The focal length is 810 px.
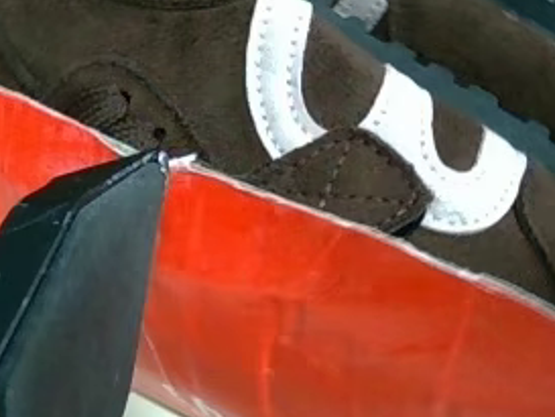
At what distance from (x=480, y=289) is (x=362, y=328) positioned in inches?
0.84

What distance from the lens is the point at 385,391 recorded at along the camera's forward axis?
0.402 ft

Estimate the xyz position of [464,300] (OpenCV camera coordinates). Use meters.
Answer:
(0.024, 0.012, 0.101)

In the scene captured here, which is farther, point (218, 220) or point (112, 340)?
point (218, 220)

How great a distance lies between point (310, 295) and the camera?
4.55 inches

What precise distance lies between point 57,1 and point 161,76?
0.03 m

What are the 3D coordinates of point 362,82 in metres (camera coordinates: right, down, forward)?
(0.017, -0.025, 0.159)

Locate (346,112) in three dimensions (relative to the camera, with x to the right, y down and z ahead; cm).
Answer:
(1.4, -1.9, 15.8)

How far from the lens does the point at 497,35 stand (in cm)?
18.4

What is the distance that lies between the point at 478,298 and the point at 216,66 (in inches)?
3.37

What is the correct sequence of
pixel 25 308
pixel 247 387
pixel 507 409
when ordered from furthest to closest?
1. pixel 247 387
2. pixel 507 409
3. pixel 25 308

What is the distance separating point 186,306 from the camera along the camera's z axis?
0.14 meters

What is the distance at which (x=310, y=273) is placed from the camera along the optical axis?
0.11m

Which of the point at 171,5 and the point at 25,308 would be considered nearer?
the point at 25,308

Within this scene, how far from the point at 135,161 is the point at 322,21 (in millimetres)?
80

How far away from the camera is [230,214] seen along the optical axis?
0.11m

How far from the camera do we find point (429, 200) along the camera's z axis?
0.15 metres

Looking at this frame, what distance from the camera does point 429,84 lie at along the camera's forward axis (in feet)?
0.53

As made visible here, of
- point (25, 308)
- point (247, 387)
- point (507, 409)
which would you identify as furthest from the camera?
point (247, 387)

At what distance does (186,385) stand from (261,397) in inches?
0.83

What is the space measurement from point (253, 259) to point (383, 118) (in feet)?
0.18

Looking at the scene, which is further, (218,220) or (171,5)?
(171,5)

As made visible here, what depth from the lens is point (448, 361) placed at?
0.357ft
